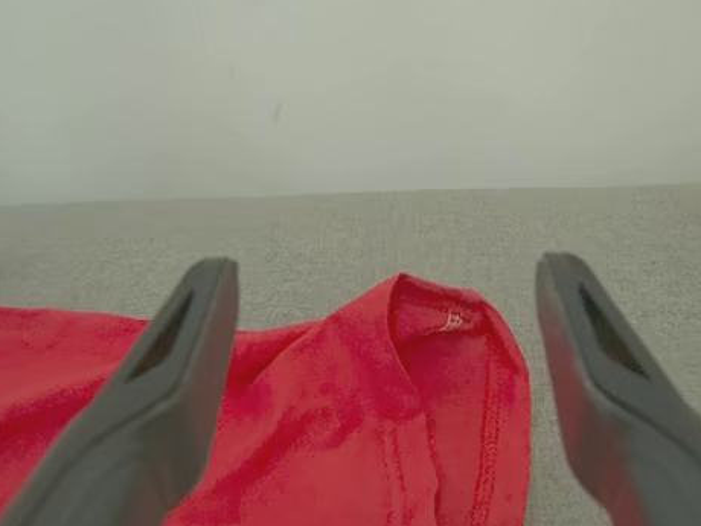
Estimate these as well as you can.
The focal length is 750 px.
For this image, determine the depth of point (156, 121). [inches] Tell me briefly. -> Relative to the camera, point (156, 121) sits at a depth of 26.1 inches.
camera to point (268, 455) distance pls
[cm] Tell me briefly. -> Point (268, 455) is at a depth of 25.9 centimeters.
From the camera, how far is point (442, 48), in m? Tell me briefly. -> Point (442, 48) has a depth from the camera of 0.601 meters.
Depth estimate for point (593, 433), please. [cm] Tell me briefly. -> The camera is separated from point (593, 433) by 8.2 centimeters.
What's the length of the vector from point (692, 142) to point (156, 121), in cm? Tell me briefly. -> The actual distance between point (692, 142) and point (156, 121) is close to 45.9 centimeters.
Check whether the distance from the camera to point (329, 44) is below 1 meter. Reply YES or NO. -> YES
